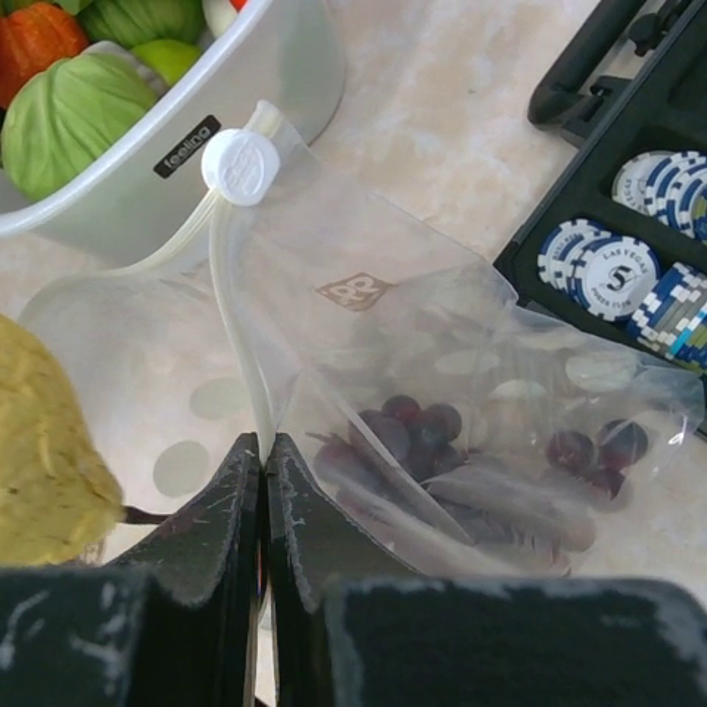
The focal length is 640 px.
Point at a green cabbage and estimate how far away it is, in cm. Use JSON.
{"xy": [86, 99], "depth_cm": 34.7}
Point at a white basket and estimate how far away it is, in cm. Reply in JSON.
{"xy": [115, 212], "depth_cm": 36.8}
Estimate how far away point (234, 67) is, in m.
0.326
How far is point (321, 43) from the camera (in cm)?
38.2
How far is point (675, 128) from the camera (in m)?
0.301
